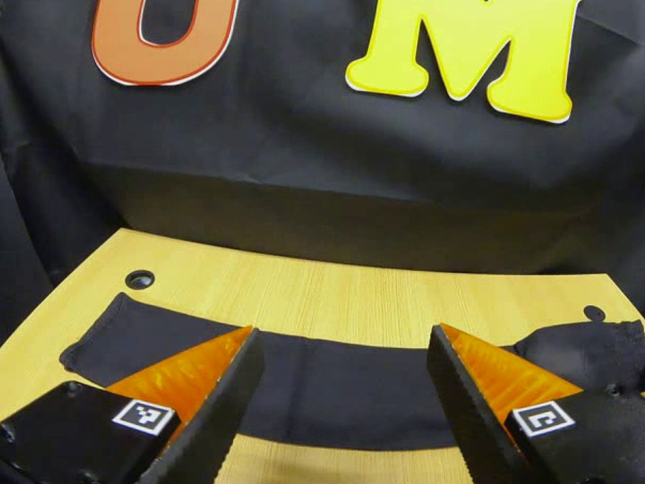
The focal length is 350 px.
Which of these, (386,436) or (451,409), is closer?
(451,409)

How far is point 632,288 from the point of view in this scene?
2.042ft

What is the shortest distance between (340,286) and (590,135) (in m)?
0.530

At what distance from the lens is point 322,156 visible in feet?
1.630

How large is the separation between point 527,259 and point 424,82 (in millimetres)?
441

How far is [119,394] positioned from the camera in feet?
0.273

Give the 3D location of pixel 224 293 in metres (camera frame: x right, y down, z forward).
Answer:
(-0.163, 0.100, 0.547)

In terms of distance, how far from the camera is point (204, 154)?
508 mm

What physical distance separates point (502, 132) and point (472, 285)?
33.5cm

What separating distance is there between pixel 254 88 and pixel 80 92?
35.1cm

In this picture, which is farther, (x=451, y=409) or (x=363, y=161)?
(x=363, y=161)

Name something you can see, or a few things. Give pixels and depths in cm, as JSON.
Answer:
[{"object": "wooden table", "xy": [358, 303], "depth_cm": 56.4}]

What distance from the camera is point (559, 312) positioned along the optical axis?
0.534 m

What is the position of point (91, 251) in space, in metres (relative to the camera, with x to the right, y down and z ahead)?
(-0.551, 0.045, 0.684)

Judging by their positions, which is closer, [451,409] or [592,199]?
[451,409]

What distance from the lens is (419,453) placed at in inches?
12.16

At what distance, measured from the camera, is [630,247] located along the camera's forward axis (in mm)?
551

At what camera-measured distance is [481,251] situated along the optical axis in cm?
59.1
